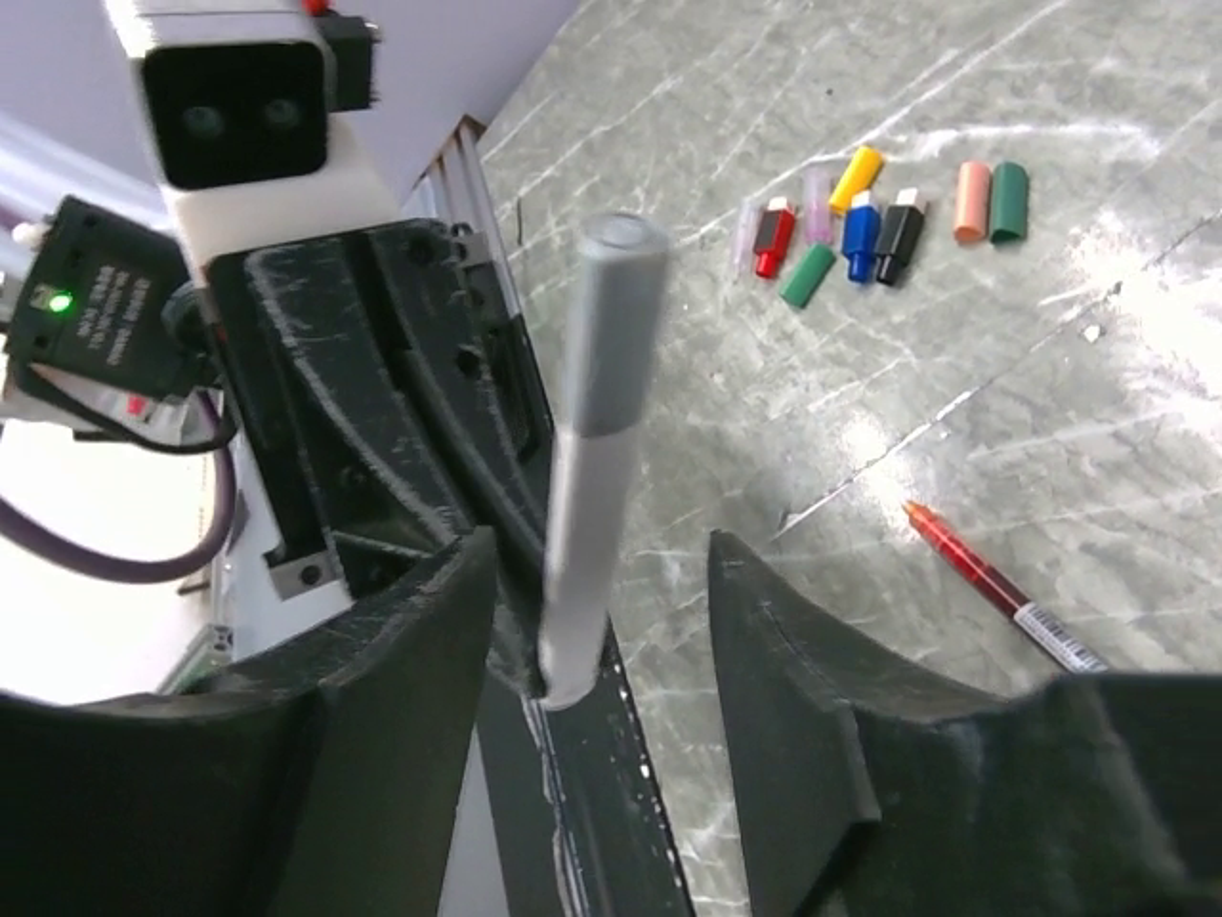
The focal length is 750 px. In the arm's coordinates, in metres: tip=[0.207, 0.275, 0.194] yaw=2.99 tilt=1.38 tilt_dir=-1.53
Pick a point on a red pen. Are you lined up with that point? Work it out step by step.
Red pen: pixel (1037, 621)
Spot straight below the gripper: (598, 547)
Gap right in the image ≈ 0.025 m
Gap up in the image ≈ 0.009 m, after correcting for the viewing angle (in raw pixels, the point is below the landing spot)
Image right, in the arm's axes = (cos(yaw), sin(yaw)) = (cos(2.99), sin(2.99)) = (-0.989, 0.151)
Image up, in the arm's axes = (-sin(yaw), cos(yaw)) = (-0.151, -0.989)
Move = gap right · image right + gap up · image up = 0.025 · (-0.989, 0.151) + 0.009 · (-0.151, -0.989) = (-0.026, -0.005) m
New position = tip + move = (0.207, 0.275) + (-0.026, -0.005) = (0.181, 0.270) m
Length of the move = √((-0.026)² + (-0.005)²) = 0.026 m
Lined up (within 0.02 m)? 0.026 ≥ 0.02, so no
